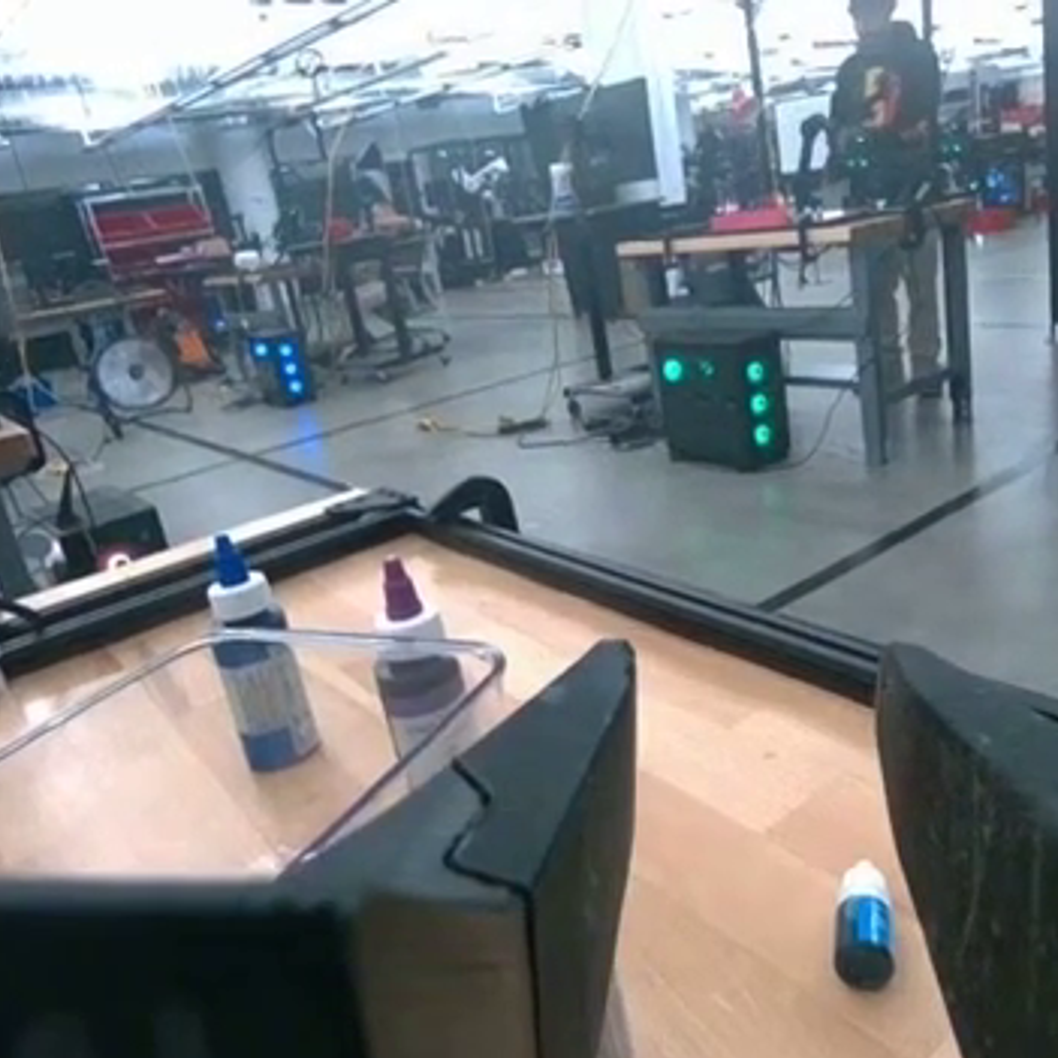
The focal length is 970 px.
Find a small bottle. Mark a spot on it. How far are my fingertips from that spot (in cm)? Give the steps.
Where the fingertips would meet: at (750, 702), depth ≈ 10.9 cm
Small bottle: at (863, 917), depth ≈ 31.0 cm
Forward = object depth − fingertip depth = 31.0 − 10.9 = 20.1 cm
Right of the fingertips ≈ 5.6 cm
Down from the fingertips ≈ 10.4 cm
Total distance = √(forward² + right² + down²) = √(20.1² + 5.6² + 10.4²) = 23.3 cm
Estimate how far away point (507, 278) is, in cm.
547.4
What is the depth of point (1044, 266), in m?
5.16
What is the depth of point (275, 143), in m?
4.95
